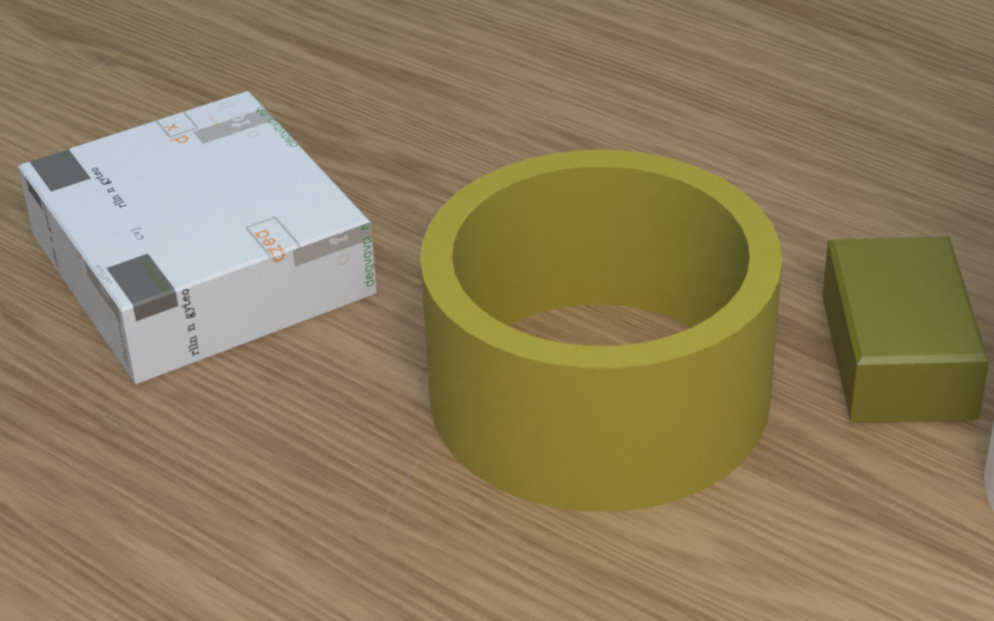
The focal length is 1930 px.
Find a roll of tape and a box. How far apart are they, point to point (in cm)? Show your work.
Roll of tape: at (600, 397), depth ≈ 46.4 cm
Box: at (197, 234), depth ≈ 54.0 cm
Difference across the image ≈ 11.6 cm
Depth difference = 54.0 − 46.4 = 7.6 cm
Distance = √(difference across the image² + depth difference²) = √(11.6² + 7.6²) = 13.9 cm
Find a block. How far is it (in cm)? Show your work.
Position in the image: (903, 330)
Opposite edges: (830, 331), (978, 327)
Size in the image = √((978 − 830)² + (331 − 327)²) = 148 px
Physical size ≈ 4.1 cm
Depth = focal length × physical size / size in the image = 1930 × 4.1 / 148 = 53.5 cm
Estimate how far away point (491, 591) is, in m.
0.468
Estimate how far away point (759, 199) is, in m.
0.592
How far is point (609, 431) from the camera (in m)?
0.471
